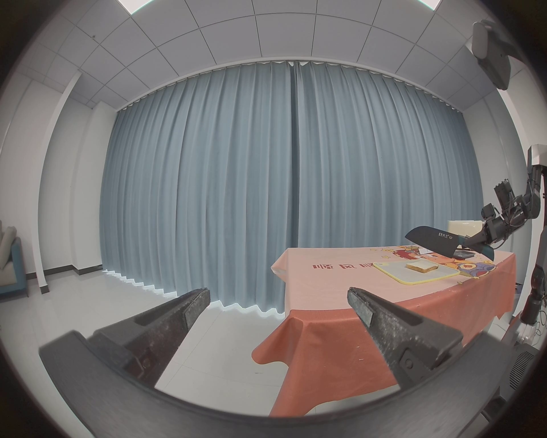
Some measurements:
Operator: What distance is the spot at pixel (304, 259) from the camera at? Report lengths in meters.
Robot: Roughly 0.554 m.
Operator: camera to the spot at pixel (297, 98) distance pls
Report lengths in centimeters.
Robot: Roughly 126.8 cm.
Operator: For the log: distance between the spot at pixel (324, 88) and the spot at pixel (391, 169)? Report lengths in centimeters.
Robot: Roughly 114.1 cm.
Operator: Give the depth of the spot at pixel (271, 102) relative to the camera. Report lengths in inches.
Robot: Roughly 50.5 in.
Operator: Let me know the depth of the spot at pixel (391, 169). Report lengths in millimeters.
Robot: Roughly 1205 mm.
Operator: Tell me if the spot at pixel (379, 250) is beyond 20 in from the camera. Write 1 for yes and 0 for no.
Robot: 1
